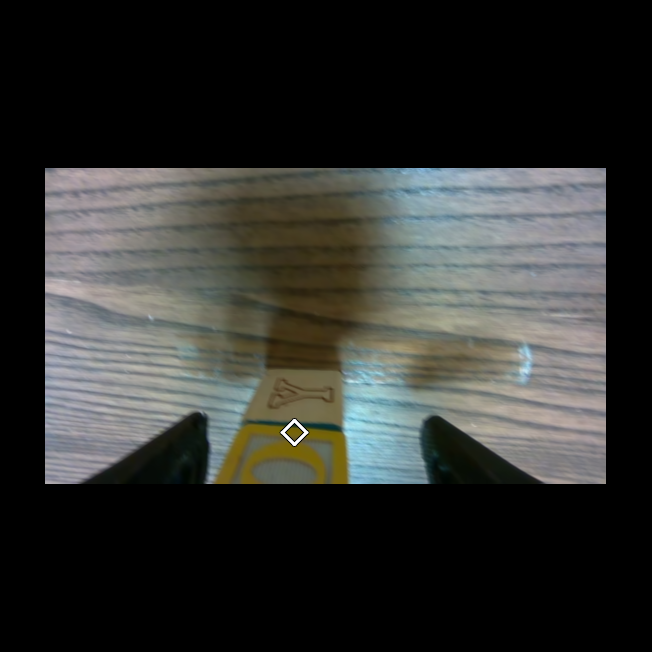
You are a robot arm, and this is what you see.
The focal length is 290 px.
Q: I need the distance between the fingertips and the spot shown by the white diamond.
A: 2.0 centimeters
